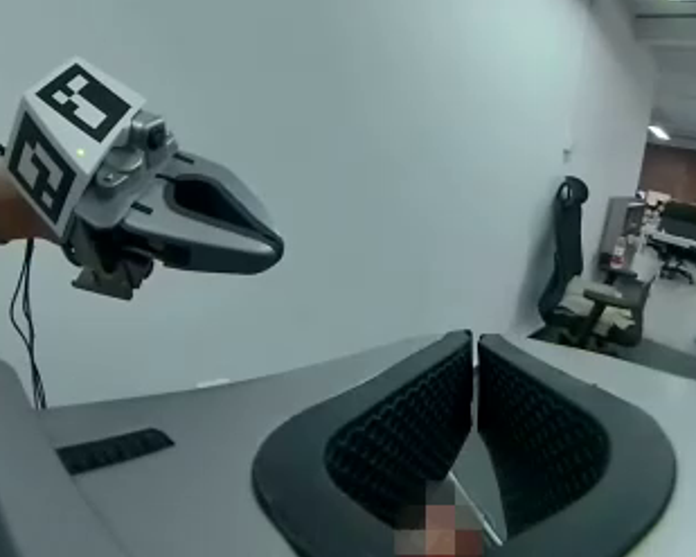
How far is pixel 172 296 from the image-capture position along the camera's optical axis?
0.882 m

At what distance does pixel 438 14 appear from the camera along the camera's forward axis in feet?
2.750

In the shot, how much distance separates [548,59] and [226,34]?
4.510 feet

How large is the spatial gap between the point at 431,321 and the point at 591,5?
6.361 feet

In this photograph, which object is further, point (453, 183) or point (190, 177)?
point (453, 183)

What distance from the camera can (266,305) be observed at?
40.17 inches

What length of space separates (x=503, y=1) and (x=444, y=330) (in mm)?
1402

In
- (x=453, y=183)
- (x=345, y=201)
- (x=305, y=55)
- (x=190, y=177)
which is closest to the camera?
(x=190, y=177)

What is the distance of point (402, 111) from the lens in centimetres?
94.8

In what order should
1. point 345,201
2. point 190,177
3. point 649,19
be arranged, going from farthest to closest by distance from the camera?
point 649,19 > point 345,201 > point 190,177

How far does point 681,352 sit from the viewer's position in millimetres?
1848

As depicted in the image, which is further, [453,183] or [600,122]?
[600,122]

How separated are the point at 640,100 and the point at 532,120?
1920mm

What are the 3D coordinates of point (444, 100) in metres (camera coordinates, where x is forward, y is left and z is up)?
(1.001, -0.298, 0.587)

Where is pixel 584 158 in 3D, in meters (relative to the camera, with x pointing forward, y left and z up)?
(1.643, -1.419, 0.671)

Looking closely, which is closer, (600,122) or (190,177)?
(190,177)

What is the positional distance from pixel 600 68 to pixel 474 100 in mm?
1265

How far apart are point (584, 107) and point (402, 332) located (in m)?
1.613

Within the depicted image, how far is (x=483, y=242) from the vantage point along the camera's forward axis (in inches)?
54.98

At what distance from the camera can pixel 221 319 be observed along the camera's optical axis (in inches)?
38.11

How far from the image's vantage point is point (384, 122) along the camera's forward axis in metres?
0.939

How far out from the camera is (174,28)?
617mm

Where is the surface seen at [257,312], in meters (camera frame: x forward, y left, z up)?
(1.014, 0.246, -0.095)
